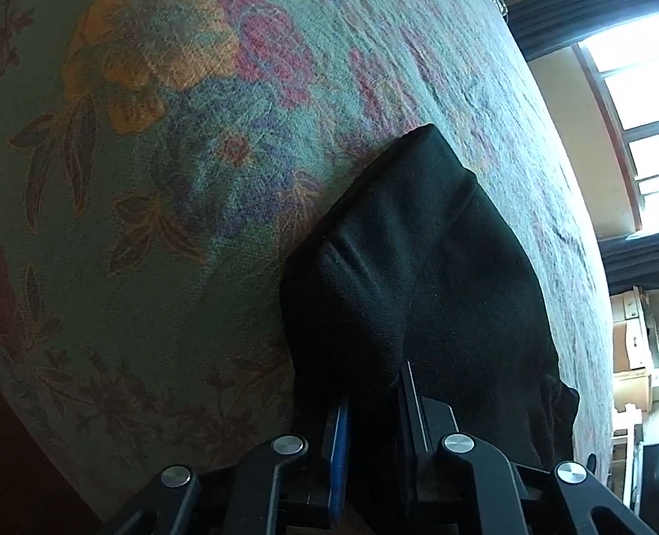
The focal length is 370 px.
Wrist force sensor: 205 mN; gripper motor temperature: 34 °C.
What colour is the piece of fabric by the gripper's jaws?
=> Black
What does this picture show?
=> A robot gripper is at a piece of black cloth lying on a flower-patterned bedspread, with a window and some furniture in the background.
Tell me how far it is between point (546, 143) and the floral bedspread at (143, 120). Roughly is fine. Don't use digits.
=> eighty-five centimetres
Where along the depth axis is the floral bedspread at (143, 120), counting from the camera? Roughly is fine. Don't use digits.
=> ten centimetres
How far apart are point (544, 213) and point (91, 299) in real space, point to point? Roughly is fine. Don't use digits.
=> fifty-two centimetres
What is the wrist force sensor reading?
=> 205 mN
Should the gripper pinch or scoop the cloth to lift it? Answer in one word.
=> Pinch
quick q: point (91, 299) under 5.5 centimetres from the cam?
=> no
